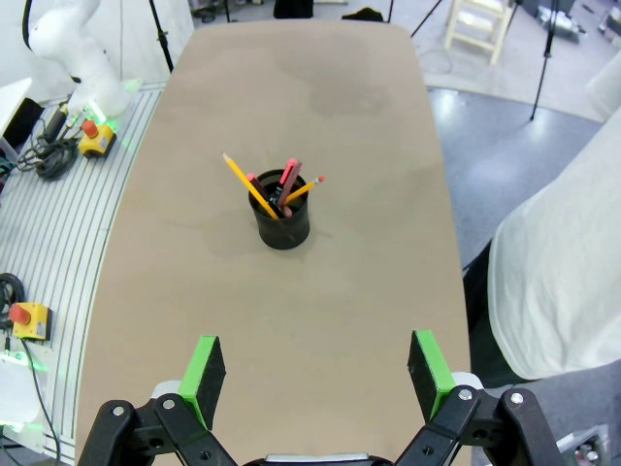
Operator: Could you estimate how far the spot at pixel (258, 138) is from the camera (centimeters)? Digits only.
Robot: 64.8
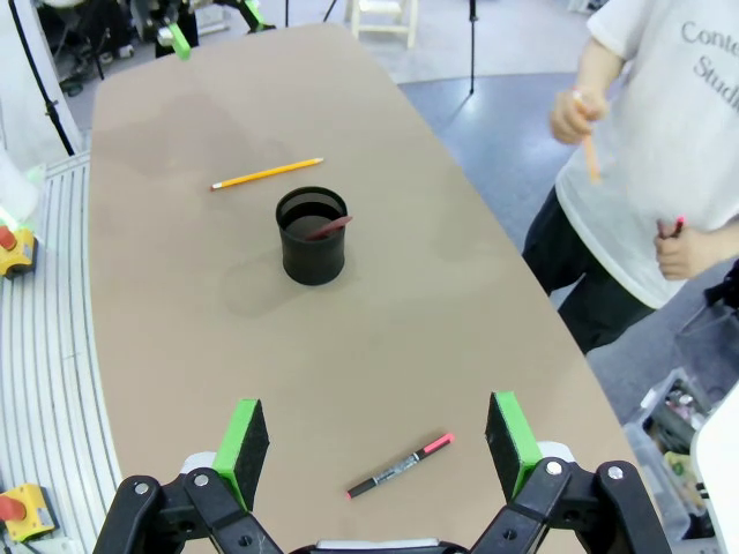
Operator: Could you estimate how far the spot at pixel (49, 405) is from the camera (centimeters)? Digits only.
Robot: 53.1
